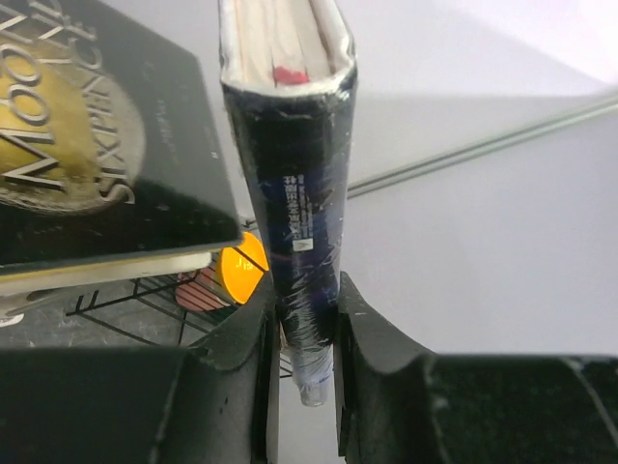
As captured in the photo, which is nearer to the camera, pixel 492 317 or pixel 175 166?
pixel 175 166

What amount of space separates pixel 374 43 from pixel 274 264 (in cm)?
57.6

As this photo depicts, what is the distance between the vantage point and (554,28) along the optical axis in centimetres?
58.6

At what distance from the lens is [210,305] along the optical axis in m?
0.706

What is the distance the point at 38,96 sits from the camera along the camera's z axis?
16.3cm

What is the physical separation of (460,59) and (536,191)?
351 millimetres

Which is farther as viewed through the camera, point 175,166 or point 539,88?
point 539,88

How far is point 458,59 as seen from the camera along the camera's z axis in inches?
24.51

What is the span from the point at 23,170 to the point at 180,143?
10.1 cm

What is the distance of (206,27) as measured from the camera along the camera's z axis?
1.652 feet

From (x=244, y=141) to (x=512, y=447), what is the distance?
0.171ft

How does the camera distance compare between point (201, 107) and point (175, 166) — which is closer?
point (175, 166)

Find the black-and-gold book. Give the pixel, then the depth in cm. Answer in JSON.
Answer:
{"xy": [87, 145], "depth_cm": 17.9}

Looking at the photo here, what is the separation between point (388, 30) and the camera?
1.814 feet

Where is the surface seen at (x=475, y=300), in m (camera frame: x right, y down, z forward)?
(0.340, 0.140, 0.794)

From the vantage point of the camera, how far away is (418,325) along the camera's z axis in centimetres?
83.2

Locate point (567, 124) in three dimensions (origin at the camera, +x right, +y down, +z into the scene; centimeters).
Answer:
(54.3, -23.5, 80.4)

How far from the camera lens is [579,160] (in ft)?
2.547
